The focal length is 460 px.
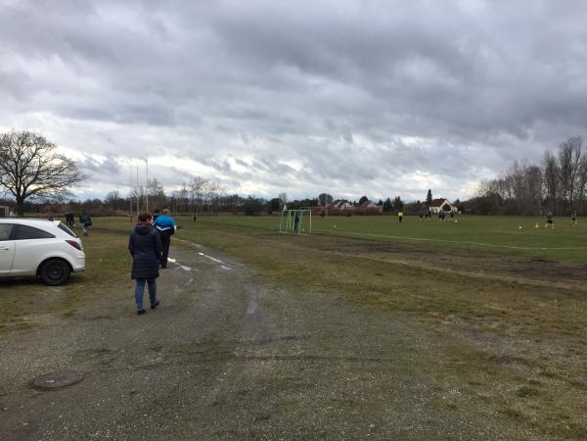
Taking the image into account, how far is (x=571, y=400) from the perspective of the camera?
4.13 m

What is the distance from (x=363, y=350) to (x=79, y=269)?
7803mm

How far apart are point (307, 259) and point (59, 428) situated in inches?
540

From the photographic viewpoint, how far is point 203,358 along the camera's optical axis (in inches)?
209

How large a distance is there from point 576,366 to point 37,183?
5659 centimetres

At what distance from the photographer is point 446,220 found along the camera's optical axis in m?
69.7

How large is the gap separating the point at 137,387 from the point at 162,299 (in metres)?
4.74

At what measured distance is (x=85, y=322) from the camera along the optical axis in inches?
284

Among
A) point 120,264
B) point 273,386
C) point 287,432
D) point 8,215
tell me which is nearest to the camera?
point 287,432

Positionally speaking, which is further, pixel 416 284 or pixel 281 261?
pixel 281 261

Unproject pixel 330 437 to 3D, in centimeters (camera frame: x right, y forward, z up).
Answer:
(28, 345, -163)

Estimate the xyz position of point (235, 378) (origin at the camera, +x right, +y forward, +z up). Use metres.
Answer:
(-0.59, 4.65, -1.60)

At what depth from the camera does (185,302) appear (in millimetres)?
8750

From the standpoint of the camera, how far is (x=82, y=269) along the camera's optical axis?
10969 millimetres

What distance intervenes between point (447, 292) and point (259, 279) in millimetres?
4567

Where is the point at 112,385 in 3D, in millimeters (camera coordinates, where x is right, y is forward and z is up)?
(-1777, 4520, -1623)

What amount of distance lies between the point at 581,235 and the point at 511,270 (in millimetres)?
23041

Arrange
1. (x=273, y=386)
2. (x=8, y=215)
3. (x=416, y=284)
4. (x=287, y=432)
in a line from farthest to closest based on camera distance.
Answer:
(x=8, y=215)
(x=416, y=284)
(x=273, y=386)
(x=287, y=432)

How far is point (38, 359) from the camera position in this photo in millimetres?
5383

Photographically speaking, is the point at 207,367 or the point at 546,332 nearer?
the point at 207,367

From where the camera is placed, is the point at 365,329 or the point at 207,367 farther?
the point at 365,329

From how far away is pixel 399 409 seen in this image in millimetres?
3930

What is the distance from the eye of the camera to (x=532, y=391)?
4359mm
